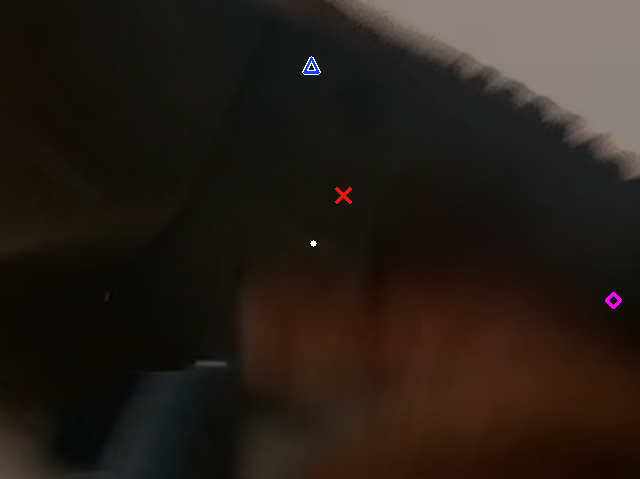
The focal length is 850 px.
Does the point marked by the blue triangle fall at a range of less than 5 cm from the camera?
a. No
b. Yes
a
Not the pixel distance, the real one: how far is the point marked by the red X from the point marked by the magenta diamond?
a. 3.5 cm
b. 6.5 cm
a
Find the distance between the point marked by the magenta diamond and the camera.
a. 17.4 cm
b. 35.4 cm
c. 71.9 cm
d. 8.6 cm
d
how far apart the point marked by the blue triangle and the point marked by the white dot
2.2 cm.
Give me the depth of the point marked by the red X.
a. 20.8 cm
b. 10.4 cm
b
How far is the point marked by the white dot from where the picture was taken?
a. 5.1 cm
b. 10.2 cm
b
